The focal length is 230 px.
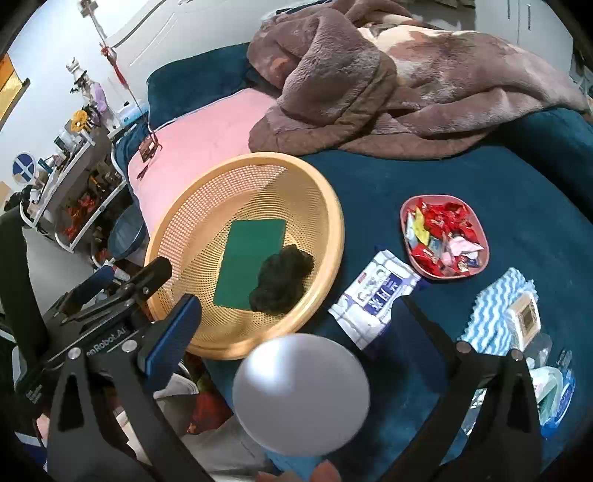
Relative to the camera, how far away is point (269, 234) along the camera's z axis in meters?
0.354

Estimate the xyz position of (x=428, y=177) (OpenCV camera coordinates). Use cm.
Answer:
(25.0, -10.7, 35.5)

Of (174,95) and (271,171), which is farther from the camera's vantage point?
(174,95)

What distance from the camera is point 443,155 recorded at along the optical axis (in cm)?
36.0

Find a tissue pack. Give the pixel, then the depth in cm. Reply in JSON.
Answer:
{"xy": [374, 296], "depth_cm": 25.5}

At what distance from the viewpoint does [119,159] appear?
702 millimetres

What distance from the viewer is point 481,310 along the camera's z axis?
0.201m

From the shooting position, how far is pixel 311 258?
299 mm

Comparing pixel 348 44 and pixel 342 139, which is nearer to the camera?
pixel 348 44

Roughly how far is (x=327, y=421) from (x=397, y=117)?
19.58 inches

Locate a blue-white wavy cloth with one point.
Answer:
(493, 307)

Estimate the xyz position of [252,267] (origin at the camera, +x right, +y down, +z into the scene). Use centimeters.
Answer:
(-6.1, 4.7, 33.6)

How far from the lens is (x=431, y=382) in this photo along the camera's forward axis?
6.2 centimetres

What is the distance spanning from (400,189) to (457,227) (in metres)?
0.123

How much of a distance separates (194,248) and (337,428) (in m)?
0.340

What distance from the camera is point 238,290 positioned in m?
0.324

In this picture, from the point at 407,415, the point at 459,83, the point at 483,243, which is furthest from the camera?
the point at 459,83

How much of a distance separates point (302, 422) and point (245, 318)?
20.5 cm

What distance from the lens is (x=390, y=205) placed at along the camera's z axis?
1.123 feet
